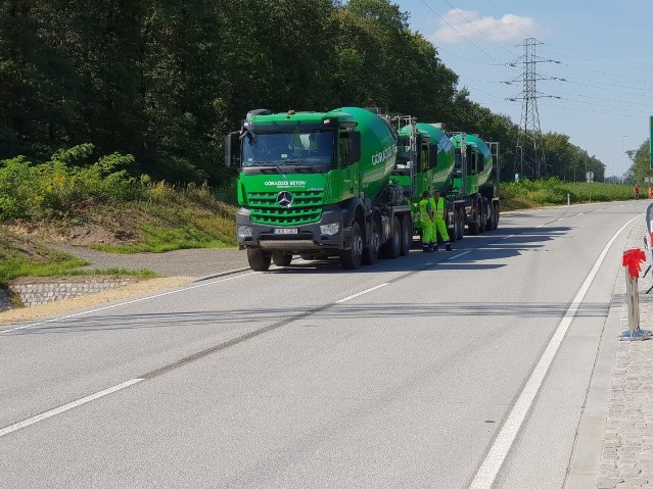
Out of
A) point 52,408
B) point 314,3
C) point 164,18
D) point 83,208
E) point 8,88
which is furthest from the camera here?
point 314,3

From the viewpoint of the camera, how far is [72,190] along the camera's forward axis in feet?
104

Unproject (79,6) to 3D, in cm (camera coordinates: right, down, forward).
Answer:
(-1143, -1101, 4860)

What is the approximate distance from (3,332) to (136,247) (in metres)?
14.6

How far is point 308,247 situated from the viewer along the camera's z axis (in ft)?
74.1

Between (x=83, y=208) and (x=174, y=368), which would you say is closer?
(x=174, y=368)

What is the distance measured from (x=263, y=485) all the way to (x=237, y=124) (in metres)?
53.6

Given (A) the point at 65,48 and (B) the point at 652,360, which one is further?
(A) the point at 65,48

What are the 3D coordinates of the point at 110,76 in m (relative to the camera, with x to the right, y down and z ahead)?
(-9.92, -7.76, 48.32)

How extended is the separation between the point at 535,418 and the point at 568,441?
0.81 metres

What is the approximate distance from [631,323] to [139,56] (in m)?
45.8

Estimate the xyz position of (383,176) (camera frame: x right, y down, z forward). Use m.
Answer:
(1.45, -1.73, 26.38)

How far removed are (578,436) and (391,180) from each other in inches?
840

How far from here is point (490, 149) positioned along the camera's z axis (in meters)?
44.7

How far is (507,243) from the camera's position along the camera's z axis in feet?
108

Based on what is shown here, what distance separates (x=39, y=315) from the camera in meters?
16.9

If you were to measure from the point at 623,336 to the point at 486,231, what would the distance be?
3079cm

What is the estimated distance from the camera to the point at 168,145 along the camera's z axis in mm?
54134

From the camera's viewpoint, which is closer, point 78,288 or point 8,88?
point 78,288

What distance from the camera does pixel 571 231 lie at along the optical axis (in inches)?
1607

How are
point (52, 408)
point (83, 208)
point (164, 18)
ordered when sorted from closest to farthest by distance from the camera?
1. point (52, 408)
2. point (83, 208)
3. point (164, 18)

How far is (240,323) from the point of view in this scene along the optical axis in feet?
47.5

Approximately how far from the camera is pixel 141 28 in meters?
53.7
